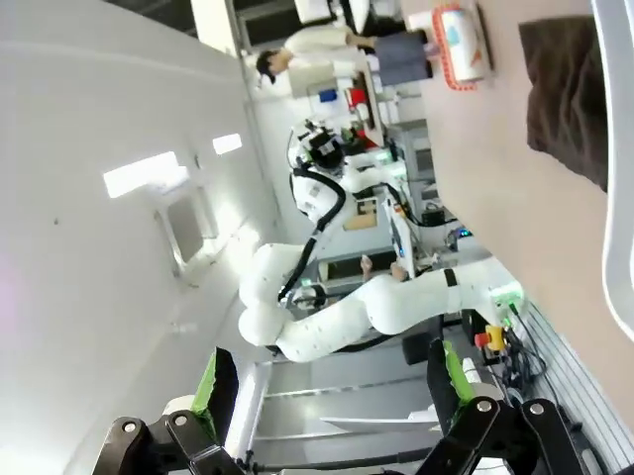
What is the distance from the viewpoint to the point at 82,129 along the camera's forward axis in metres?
1.894

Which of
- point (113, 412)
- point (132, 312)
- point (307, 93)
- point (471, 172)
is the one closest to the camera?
point (471, 172)

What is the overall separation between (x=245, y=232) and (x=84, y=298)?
115.29 inches

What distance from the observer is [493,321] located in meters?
0.830

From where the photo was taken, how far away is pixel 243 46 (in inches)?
225.32

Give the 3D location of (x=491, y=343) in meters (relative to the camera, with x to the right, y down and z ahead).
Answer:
(0.508, 0.282, 0.929)

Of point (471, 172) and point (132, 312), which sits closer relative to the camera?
point (471, 172)

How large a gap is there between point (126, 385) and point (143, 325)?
0.460 meters

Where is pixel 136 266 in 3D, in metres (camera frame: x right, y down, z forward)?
(-1.251, 0.142, 2.292)

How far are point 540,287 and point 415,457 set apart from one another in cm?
38.7

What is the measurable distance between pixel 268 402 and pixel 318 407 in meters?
0.543

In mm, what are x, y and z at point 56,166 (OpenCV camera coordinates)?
(-1484, -457, 1651)

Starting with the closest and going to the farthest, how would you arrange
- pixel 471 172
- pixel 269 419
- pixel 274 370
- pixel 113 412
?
pixel 471 172
pixel 113 412
pixel 269 419
pixel 274 370

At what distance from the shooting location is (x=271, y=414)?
3.323 m

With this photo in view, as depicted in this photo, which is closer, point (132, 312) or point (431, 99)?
point (431, 99)

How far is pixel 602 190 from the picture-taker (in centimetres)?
25.8

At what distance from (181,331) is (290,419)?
1401 mm

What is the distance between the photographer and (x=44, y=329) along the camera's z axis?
4.634 ft

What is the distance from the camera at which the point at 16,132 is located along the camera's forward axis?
1.333m

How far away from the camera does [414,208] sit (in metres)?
2.303

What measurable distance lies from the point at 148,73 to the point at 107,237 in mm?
1695

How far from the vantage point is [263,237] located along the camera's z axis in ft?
17.499

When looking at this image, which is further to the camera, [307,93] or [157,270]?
[307,93]
